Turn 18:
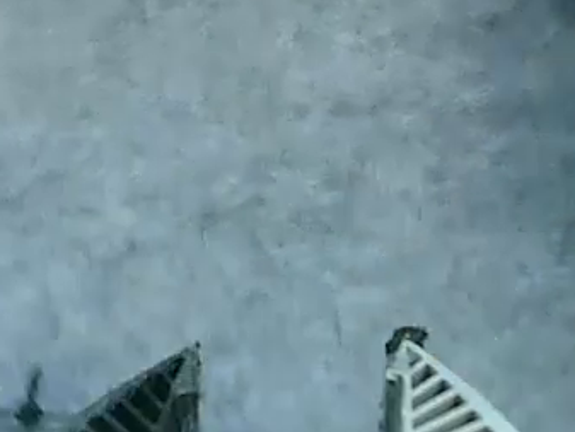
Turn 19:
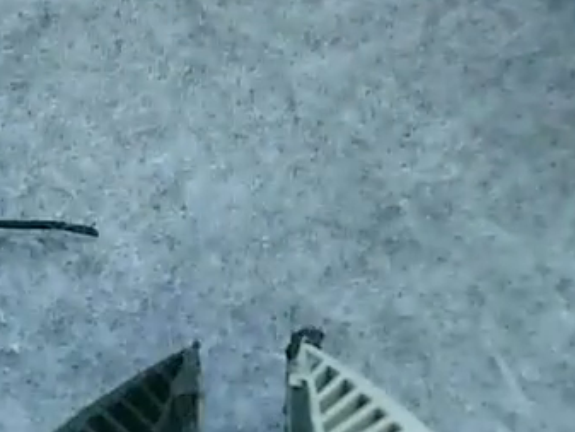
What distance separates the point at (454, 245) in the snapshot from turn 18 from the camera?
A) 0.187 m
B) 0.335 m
A

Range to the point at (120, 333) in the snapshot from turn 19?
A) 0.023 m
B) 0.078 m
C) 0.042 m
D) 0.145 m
D

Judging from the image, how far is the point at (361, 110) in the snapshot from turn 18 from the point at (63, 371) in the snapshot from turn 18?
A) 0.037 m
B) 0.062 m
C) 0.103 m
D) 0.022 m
C

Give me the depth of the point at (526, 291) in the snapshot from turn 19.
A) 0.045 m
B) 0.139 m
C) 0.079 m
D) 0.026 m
B

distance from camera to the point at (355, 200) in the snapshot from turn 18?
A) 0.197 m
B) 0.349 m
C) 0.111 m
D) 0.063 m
A

